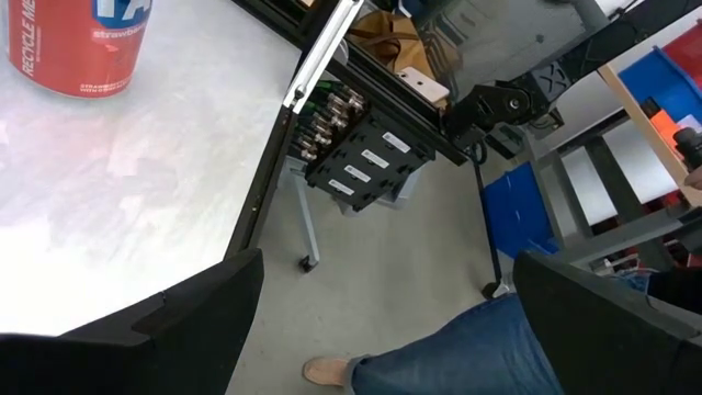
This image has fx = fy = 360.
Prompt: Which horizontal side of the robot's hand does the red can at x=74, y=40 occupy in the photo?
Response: left

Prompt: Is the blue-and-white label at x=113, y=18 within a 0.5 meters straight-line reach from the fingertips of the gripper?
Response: yes

